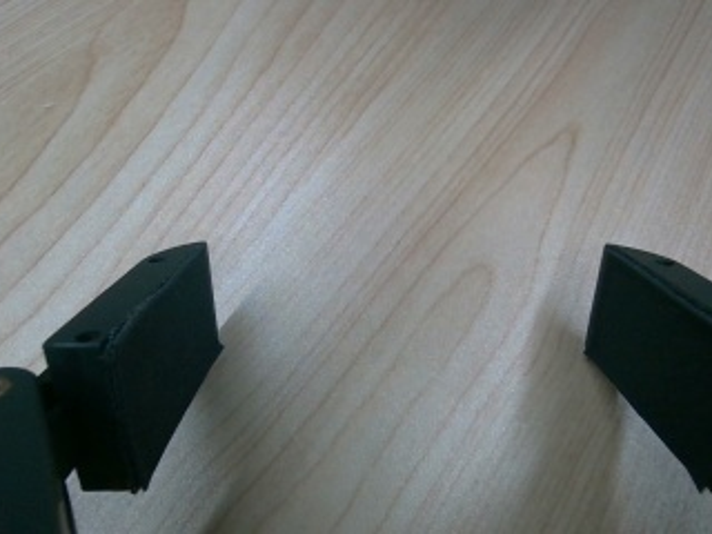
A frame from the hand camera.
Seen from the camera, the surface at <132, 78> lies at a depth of 137 millimeters.
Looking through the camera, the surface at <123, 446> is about 63 millimeters away.
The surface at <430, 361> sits 100 millimeters from the camera.
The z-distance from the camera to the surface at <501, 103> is 131 millimeters.
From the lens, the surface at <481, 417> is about 95 millimeters away.
